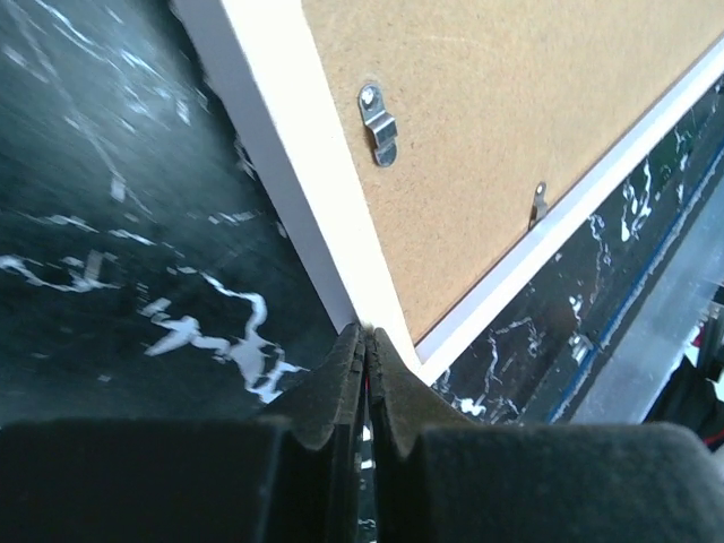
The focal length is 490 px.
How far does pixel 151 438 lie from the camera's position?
0.107 ft

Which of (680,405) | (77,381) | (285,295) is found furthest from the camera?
(680,405)

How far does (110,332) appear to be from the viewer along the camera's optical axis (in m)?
0.114

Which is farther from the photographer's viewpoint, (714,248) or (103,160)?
(714,248)

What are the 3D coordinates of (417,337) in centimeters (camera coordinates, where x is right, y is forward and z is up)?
(2.3, 19.9, -2.7)

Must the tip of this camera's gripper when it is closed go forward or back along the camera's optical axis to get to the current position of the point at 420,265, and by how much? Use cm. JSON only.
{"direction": "forward", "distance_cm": 3.2}

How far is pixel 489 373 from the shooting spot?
0.273m

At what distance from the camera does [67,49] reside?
0.289 ft

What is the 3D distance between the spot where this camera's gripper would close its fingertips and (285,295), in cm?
2.7

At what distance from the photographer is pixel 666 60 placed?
260 millimetres

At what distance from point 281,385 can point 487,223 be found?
0.344 ft

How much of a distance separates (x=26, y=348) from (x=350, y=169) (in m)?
0.081

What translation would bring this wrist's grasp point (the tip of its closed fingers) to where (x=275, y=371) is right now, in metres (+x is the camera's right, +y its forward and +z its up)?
(-0.028, 0.007, -0.013)

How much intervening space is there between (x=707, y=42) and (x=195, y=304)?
0.337 metres

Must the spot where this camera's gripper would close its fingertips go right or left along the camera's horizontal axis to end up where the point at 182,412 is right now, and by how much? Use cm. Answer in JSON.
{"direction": "left", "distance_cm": 5.1}

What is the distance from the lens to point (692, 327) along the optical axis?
2.513 ft

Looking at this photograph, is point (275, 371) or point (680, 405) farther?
point (680, 405)

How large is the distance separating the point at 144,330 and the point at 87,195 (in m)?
0.036

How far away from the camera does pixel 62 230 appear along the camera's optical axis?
0.326ft

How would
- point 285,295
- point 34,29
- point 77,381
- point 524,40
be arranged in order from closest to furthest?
point 34,29 < point 77,381 < point 285,295 < point 524,40

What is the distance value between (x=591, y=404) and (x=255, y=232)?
17.73 inches

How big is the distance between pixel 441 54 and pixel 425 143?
2.6 centimetres

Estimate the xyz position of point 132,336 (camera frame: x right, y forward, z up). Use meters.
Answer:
(-0.055, 0.119, -0.016)

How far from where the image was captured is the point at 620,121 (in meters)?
0.250

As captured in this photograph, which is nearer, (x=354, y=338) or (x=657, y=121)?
(x=354, y=338)

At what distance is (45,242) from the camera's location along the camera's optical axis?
0.322 ft

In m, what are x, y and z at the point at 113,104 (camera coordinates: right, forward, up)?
(-0.049, 0.097, 0.033)
